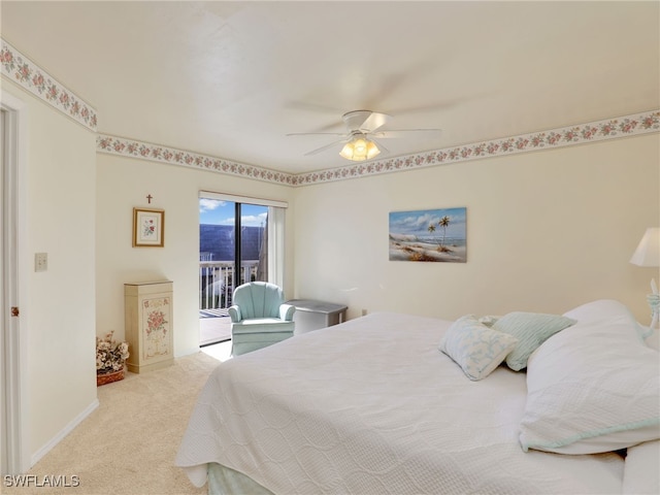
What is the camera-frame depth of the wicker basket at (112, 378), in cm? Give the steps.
Opposite edges: (96, 380), (125, 372)
True size across the line of sight ≈ 28.1 cm
Size in the image = √((125 - 96)² + (380 - 372)²) = 30 px
Focal length ≈ 340 px
Depth = focal length · true size / size in the image = 340 · 28.1 / 30 = 318.5 cm
